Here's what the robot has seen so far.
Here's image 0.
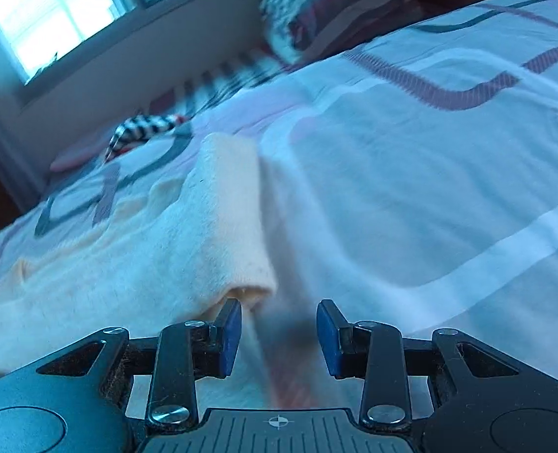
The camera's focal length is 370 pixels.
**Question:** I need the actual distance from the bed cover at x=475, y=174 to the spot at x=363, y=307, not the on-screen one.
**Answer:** approx. 10.5 centimeters

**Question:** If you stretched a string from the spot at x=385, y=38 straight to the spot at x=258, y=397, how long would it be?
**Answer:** approx. 42.9 centimeters

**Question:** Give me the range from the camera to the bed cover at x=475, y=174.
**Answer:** approx. 19.0 centimeters

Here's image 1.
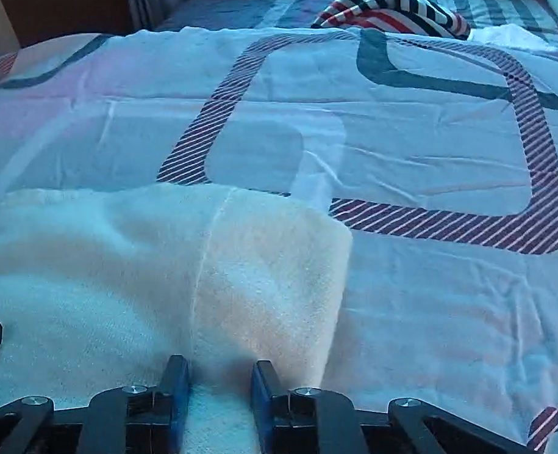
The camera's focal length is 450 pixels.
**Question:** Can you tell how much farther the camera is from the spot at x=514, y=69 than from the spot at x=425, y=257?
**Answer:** approx. 12.7 centimeters

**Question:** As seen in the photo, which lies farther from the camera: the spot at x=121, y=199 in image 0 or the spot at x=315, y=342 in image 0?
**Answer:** the spot at x=121, y=199 in image 0

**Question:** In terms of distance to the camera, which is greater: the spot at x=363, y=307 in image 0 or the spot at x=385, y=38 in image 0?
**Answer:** the spot at x=385, y=38 in image 0

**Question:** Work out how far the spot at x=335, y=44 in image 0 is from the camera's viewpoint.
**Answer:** approx. 113.4 centimeters

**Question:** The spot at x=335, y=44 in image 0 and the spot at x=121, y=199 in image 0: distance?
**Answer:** approx. 105.6 centimeters

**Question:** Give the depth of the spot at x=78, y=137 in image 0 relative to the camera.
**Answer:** approx. 171.9 centimeters

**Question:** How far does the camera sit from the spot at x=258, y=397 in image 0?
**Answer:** approx. 14.1 centimeters

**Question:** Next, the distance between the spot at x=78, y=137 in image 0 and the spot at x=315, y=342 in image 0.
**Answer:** approx. 197.9 centimeters

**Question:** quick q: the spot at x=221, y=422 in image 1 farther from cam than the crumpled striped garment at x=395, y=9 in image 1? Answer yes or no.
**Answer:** no

